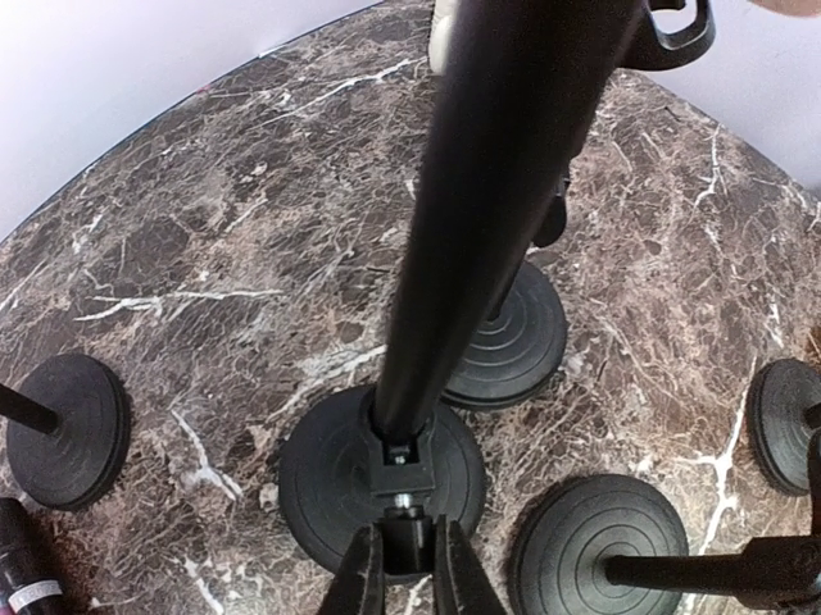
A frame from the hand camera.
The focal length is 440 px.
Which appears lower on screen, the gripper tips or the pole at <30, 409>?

the gripper tips

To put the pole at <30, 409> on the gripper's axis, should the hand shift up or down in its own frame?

down

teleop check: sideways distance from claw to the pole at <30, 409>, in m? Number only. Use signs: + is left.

0.224

